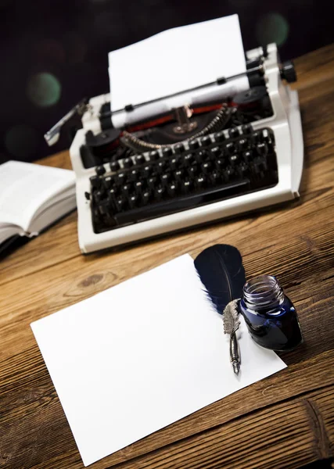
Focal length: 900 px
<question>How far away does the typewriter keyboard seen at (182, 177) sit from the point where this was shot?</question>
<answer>113.3 cm</answer>
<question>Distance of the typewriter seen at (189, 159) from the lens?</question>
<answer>114.3 cm</answer>
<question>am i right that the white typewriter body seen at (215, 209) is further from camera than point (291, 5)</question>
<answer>Nope</answer>
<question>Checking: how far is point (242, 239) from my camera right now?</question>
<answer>104.4 cm</answer>
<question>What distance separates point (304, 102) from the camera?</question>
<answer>129.7 cm</answer>
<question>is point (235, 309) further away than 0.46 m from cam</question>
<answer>Yep</answer>
